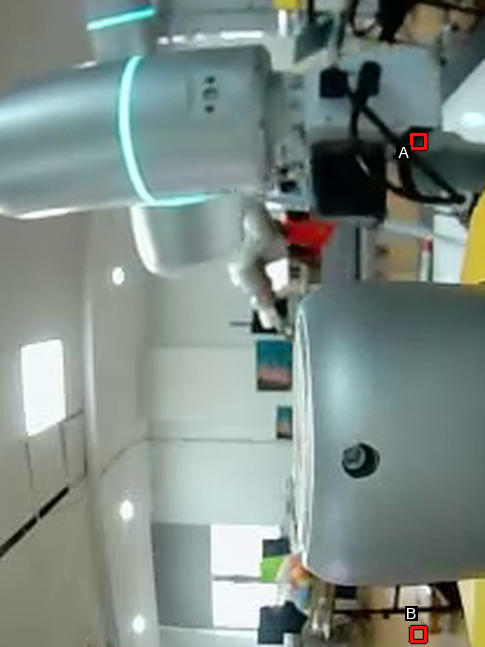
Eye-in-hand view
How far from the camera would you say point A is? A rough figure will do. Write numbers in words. Twenty-five centimetres
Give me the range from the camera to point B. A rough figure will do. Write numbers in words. Two hundred sixty-five centimetres
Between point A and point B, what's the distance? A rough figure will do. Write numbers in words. Three hundred thirty-six centimetres
